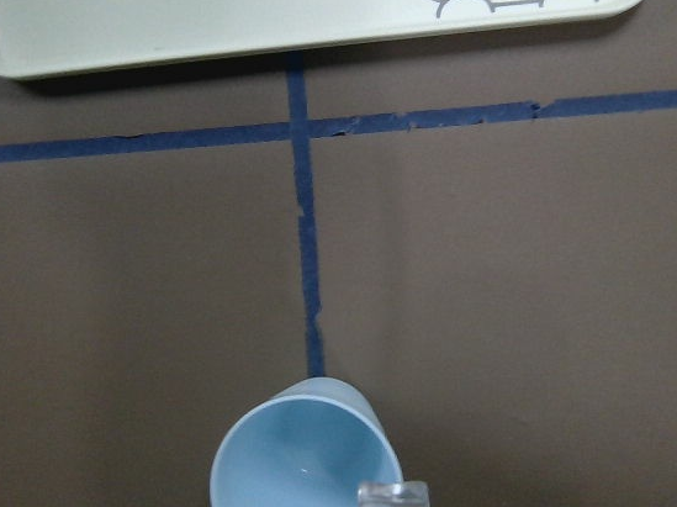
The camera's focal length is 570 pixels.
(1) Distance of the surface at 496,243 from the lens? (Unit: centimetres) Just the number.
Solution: 30.3
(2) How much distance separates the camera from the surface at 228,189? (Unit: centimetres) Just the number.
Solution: 31.4
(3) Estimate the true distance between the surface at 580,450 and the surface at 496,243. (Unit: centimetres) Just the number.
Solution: 11.8
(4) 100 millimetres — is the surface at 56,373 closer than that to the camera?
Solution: Nope
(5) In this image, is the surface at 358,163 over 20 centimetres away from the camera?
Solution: Yep
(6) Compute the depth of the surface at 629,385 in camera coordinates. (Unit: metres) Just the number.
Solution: 0.298
